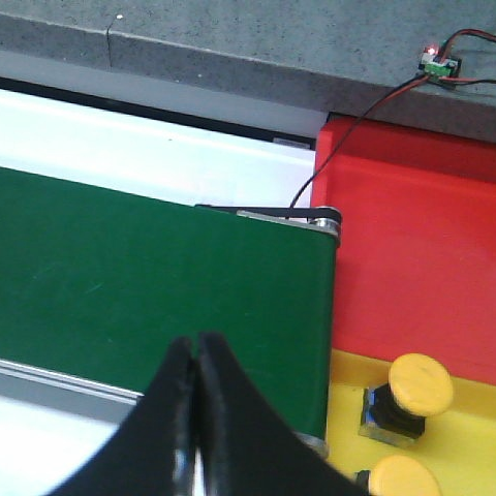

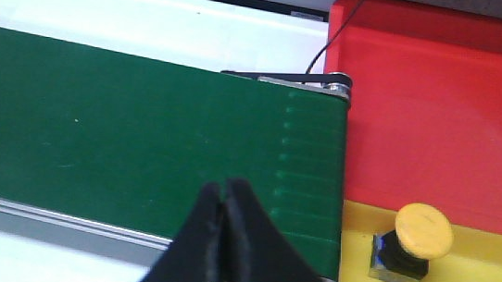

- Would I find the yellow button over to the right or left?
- Right
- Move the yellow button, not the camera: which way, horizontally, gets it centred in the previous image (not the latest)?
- Left
